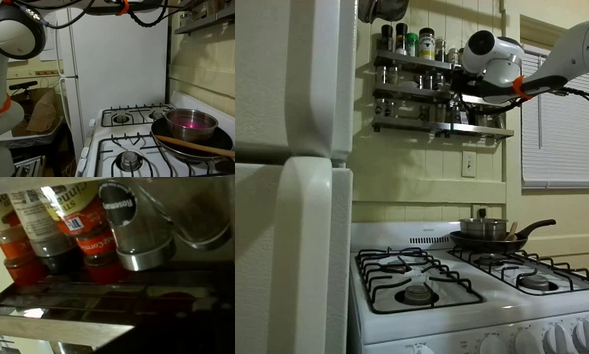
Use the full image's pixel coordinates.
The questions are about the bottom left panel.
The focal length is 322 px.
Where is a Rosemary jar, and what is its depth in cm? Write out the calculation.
Position in the image: (142, 225)
Edge pixels: (127, 187), (152, 268)
Apparent size = sqrt((152 - 127)^2 + (268 - 187)^2) = 85 px
Real size ≈ 5.8 cm
Distance from the camera = focal length * real size / apparent size = 322 * 5.8 / 85 = 22.0 cm
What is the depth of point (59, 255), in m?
0.273
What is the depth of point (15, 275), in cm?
30.3
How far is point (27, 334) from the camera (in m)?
0.276
